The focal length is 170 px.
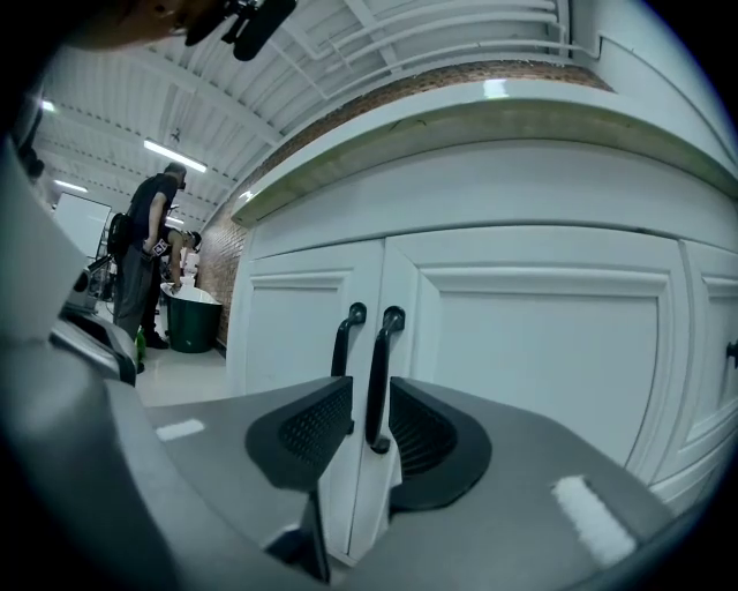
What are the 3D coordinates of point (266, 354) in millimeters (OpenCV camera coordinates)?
(-146, 86, 218)

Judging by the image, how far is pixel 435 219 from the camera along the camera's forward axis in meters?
0.130

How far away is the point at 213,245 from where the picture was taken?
95.55 inches

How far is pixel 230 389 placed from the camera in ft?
0.918

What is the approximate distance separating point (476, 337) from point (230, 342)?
41.6cm

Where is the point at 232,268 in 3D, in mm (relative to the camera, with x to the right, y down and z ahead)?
(-1534, -287, 1629)

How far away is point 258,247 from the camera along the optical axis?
0.283 meters

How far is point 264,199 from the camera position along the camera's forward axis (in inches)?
9.71

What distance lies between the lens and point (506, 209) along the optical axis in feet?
0.335

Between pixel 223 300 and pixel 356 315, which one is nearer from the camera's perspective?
pixel 356 315

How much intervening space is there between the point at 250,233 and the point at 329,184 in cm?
22.8

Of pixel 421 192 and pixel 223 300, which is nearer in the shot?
pixel 421 192

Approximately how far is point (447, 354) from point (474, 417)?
5.4 cm

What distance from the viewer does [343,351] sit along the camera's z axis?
0.132 metres

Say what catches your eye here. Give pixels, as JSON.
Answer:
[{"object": "person", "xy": [144, 248]}, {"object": "green bin", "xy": [193, 322]}]

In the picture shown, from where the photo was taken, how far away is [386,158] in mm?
162

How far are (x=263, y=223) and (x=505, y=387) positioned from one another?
0.406 meters

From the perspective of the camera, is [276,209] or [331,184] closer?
[331,184]
